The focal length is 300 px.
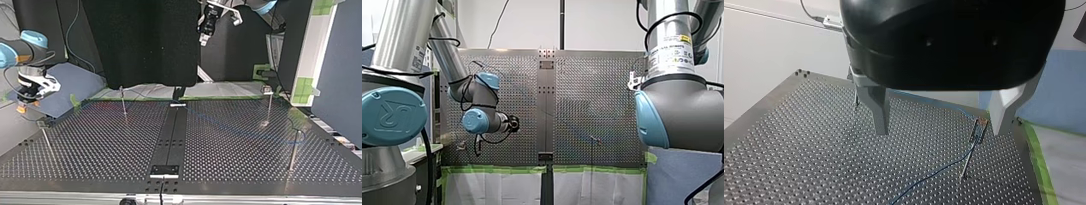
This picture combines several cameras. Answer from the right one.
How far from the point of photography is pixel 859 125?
866mm

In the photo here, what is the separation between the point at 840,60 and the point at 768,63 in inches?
15.61

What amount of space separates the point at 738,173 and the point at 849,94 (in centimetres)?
45.1

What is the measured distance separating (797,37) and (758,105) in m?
0.773

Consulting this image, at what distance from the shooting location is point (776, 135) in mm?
763

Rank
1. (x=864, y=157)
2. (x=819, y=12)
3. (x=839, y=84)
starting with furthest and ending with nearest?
(x=819, y=12), (x=839, y=84), (x=864, y=157)

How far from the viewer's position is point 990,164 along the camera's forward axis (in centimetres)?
80.8

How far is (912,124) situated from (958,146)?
0.509 feet

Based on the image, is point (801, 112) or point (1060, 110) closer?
point (801, 112)

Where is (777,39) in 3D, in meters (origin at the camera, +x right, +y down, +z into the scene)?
(-0.637, -0.314, 1.574)

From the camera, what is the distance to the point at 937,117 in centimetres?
98.8

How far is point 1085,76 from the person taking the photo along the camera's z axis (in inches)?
51.90

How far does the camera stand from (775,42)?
1584 mm

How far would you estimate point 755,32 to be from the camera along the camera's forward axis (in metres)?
1.572

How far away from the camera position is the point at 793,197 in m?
0.602

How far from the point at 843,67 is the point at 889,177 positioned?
100.6 cm

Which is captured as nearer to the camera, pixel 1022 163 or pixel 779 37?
pixel 1022 163

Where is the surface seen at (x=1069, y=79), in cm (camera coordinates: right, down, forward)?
(72.3, -10.1, 131.9)

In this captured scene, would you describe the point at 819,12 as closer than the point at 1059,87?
No

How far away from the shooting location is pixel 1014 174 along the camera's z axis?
0.787 meters

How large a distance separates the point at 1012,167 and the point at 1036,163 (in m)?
0.092

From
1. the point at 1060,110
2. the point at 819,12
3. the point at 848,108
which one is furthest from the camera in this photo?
the point at 819,12

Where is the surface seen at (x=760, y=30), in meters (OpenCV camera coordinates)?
(-0.714, -0.355, 1.562)
